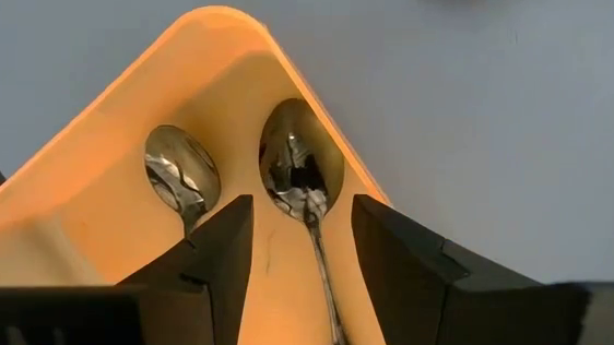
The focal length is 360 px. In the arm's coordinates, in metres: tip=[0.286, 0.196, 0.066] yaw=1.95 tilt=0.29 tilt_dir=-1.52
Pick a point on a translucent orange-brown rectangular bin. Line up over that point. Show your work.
Translucent orange-brown rectangular bin: pixel (94, 177)
Spot straight below the gripper: (330, 174)
Gap right in the image ≈ -0.131 m
Gap up in the image ≈ -0.018 m
Image right, in the arm's axes = (cos(yaw), sin(yaw)) = (cos(1.95), sin(1.95)) = (-0.370, 0.929)
Image up, in the arm's axes = (-sin(yaw), cos(yaw)) = (-0.929, -0.370)
Move = gap right × image right + gap up × image up = -0.131 × (-0.370, 0.929) + (-0.018) × (-0.929, -0.370) = (0.065, -0.115) m
Goal = tip + move = (0.286, 0.196) + (0.065, -0.115) = (0.351, 0.081) m
Length of the move = √(0.065² + (-0.115)²) = 0.132 m
Lined up before the move (within 0.02 m)? 0.132 ≥ 0.02, so no
